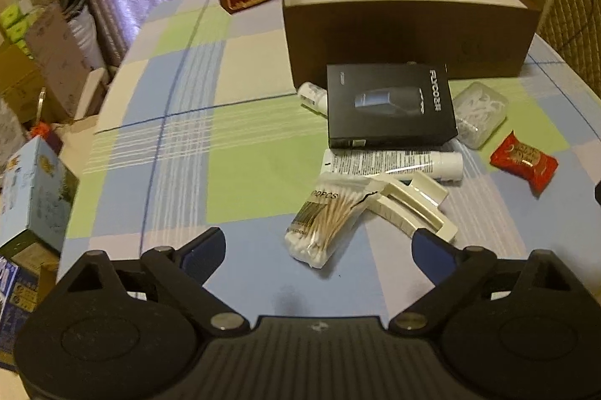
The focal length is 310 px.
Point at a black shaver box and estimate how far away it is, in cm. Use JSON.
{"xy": [381, 107], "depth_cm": 30.0}
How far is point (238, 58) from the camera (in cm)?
46.5
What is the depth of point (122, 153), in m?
0.354
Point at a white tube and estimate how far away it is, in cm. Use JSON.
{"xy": [444, 166], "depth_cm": 28.1}
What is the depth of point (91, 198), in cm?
31.0
